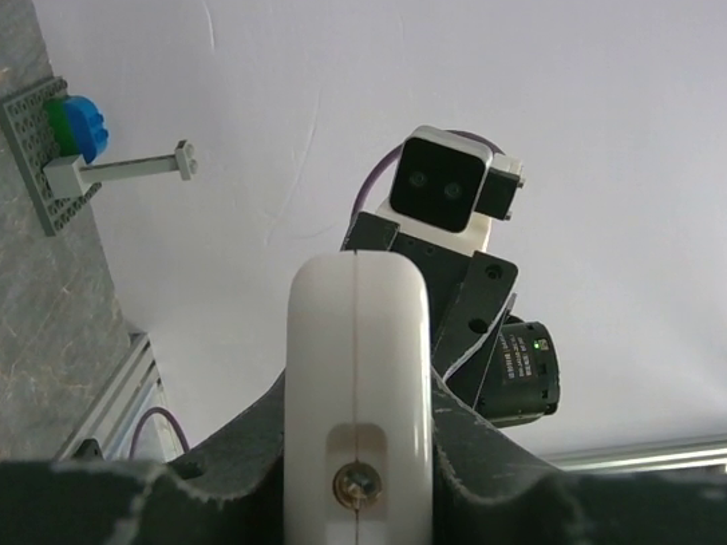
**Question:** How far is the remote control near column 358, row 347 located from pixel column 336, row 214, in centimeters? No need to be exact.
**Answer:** 67 cm

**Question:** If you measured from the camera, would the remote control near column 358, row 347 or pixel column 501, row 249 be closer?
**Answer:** The remote control near column 358, row 347

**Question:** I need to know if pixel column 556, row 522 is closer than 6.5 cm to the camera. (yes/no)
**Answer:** Yes

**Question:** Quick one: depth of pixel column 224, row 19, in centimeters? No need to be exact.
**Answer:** 64 cm

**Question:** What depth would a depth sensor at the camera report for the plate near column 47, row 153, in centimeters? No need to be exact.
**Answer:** 56 cm

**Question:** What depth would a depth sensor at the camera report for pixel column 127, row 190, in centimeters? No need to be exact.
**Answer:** 70 cm

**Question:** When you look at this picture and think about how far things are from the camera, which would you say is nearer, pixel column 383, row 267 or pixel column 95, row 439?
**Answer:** Pixel column 383, row 267

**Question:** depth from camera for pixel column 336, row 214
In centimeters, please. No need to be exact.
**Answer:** 73 cm

